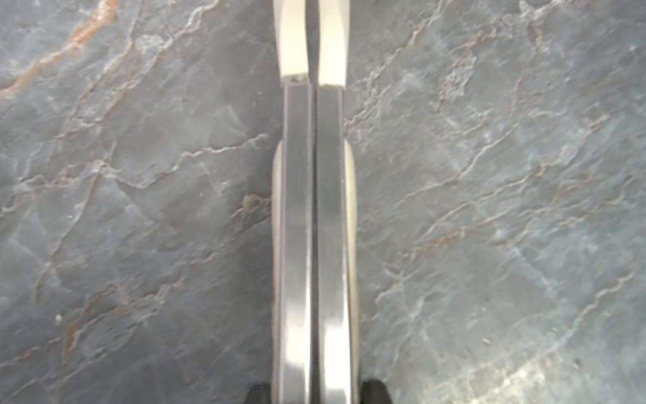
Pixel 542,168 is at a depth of 0.132 m.
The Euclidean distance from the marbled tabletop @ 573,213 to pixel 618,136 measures 0.033 m.
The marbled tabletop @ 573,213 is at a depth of 0.129 m.
